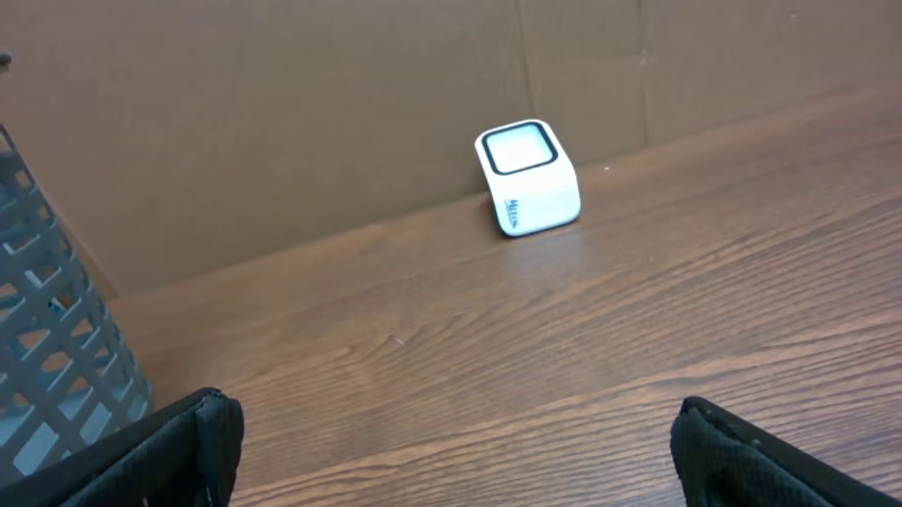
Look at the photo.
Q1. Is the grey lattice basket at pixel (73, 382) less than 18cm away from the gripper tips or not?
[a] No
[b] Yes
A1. [a]

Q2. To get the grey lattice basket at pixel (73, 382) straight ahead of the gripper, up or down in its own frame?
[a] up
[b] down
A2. [b]

